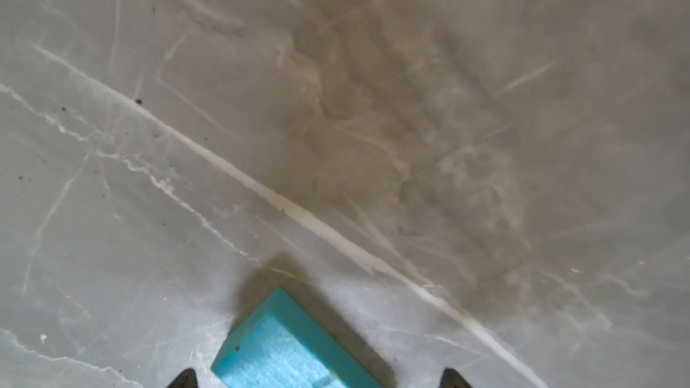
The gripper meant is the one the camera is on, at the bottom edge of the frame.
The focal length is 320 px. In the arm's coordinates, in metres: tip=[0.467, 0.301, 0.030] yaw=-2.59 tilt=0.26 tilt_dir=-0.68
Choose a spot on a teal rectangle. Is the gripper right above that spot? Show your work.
Teal rectangle: at (304, 387)
Where the gripper would land: (308, 373)
Offset right in the image ≈ -0.001 m
Offset up in the image ≈ -0.005 m
Image right, in the arm's axes = (cos(yaw), sin(yaw)) = (cos(-2.59), sin(-2.59)) = (-0.852, -0.524)
Image up, in the arm's axes = (-sin(yaw), cos(yaw)) = (0.524, -0.852)
Move = offset right × image right + offset up × image up = -0.001 × (-0.852, -0.524) + (-0.005) × (0.524, -0.852) = (-0.002, 0.005) m
Target = tip + move = (0.467, 0.301) + (-0.002, 0.005) = (0.465, 0.306) m
Distance to move = √((-0.002)² + 0.005²) = 0.005 m
Lined up (within 0.02 m)? 0.005 < 0.02, so yes
